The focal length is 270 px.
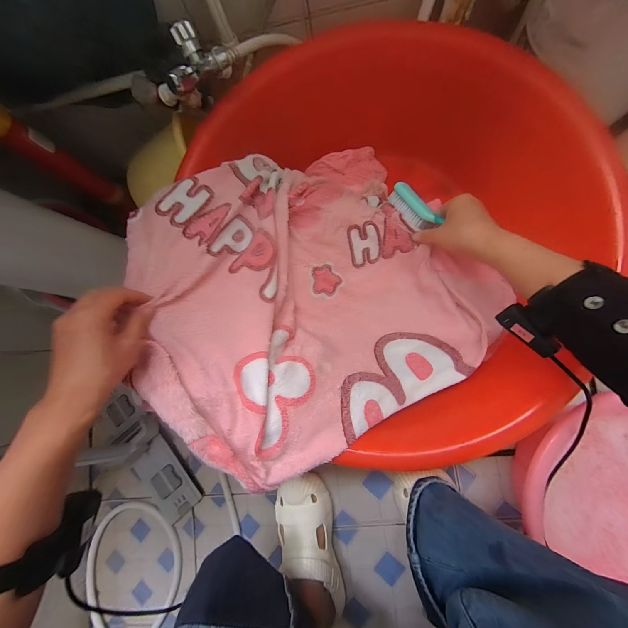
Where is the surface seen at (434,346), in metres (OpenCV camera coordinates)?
(0.194, 0.052, 0.433)

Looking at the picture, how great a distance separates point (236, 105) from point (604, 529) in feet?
3.019

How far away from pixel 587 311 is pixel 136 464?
96.5cm

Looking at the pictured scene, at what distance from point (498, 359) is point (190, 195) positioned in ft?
1.703

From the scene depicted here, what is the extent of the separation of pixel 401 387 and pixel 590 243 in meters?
0.326

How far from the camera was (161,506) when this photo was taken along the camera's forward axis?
2.304 feet

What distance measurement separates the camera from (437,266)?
44.7 centimetres

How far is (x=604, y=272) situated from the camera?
25.4 cm

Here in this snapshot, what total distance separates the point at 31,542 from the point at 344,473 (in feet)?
1.440

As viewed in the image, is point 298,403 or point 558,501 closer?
point 298,403

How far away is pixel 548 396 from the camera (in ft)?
1.119

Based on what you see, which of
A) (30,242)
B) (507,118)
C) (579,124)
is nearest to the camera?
(579,124)

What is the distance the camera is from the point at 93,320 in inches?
11.00

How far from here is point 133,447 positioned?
67.5 centimetres

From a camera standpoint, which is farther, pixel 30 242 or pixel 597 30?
pixel 30 242

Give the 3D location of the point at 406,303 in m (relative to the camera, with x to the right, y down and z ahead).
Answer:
(0.161, -0.018, 0.467)

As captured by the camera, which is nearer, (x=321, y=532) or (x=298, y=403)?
(x=298, y=403)

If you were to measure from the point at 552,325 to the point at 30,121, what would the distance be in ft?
2.902

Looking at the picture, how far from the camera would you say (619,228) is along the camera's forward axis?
1.139 feet

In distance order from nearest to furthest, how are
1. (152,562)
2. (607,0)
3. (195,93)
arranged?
(607,0)
(195,93)
(152,562)

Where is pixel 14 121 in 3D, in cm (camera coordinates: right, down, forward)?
(-52.6, -33.8, 47.0)

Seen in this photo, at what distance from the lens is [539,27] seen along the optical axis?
366 mm

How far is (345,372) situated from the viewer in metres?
0.415
